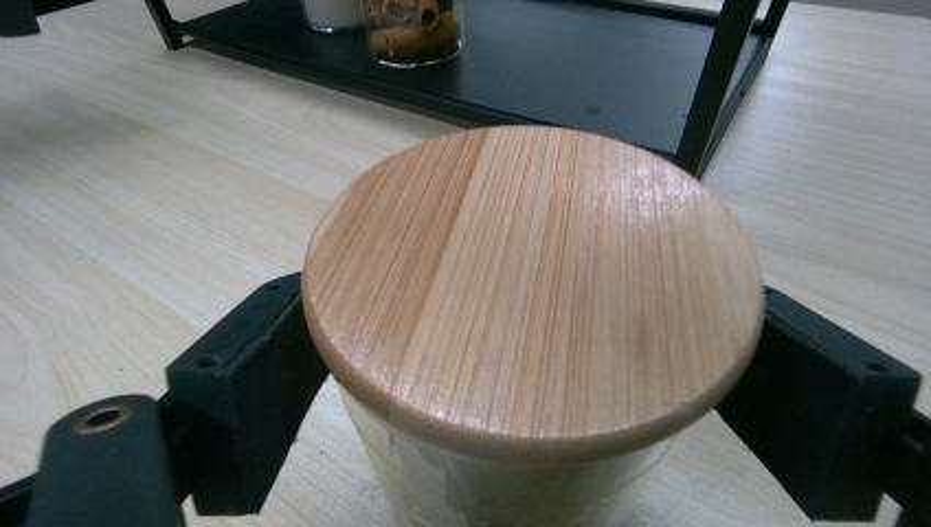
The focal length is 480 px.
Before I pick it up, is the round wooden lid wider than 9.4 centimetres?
no

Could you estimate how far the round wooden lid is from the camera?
7.3 centimetres

